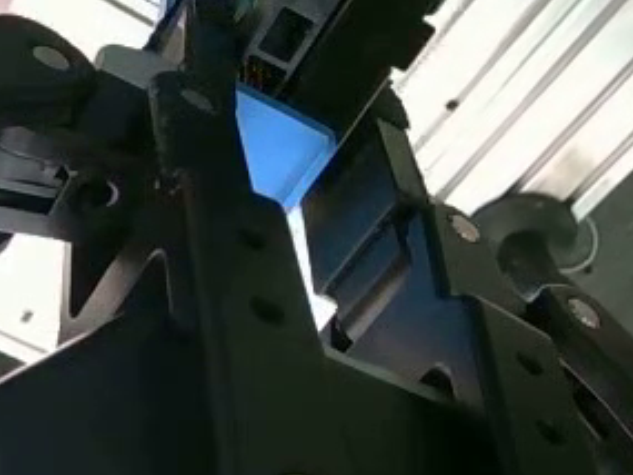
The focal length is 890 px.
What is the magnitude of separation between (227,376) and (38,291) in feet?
2.084

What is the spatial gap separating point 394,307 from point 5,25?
63mm

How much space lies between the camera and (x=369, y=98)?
0.139 metres

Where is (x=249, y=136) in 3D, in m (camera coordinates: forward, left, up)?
(0.133, 0.010, 0.015)

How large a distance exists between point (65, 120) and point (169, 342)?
0.042 m

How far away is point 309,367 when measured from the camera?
7.9cm

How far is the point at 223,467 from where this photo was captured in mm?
66

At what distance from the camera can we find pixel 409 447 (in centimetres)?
8.6

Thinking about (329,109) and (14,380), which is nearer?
(14,380)

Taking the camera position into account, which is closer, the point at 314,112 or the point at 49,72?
the point at 49,72

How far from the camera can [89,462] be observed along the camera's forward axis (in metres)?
0.069

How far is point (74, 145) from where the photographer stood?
11.1 centimetres

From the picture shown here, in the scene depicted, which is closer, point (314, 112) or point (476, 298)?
point (476, 298)

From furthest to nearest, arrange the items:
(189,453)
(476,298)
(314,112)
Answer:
(314,112) → (476,298) → (189,453)

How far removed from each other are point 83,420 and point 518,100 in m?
0.558

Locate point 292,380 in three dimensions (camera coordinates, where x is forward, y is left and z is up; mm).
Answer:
(77, 2, -12)

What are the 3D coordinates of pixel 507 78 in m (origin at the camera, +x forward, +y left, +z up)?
(0.586, -0.124, 0.105)

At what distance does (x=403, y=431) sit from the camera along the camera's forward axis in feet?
0.284

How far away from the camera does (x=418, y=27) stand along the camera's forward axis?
0.429ft

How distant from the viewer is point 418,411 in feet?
0.295

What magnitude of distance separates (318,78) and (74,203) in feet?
0.142

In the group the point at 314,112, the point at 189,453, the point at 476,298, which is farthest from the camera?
the point at 314,112

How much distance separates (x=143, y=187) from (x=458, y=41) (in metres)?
0.482
